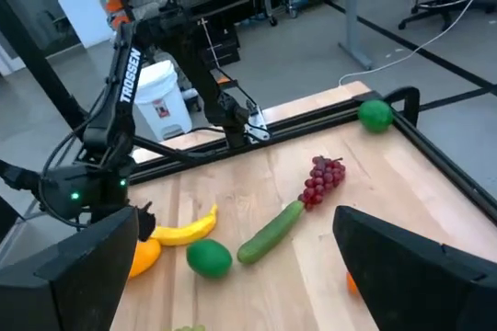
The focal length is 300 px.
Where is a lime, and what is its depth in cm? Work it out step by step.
Pixel: (375, 115)
Endpoints: (375, 100), (375, 132)
Apparent size = 132 - 100 = 32 px
Physical size: about 7.3 cm
Depth = focal length * physical size / apparent size = 300 * 7.3 / 32 = 68.4 cm
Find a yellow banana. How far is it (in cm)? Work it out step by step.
Pixel: (171, 235)
Endpoints: (158, 240), (215, 218)
Apparent size = sqrt((215 - 158)^2 + (240 - 218)^2) = 61 px
Physical size: about 12.7 cm
Depth = focal length * physical size / apparent size = 300 * 12.7 / 61 = 62.5 cm
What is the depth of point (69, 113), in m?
0.704
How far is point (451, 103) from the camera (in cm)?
185.5
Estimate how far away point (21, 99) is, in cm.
492.5
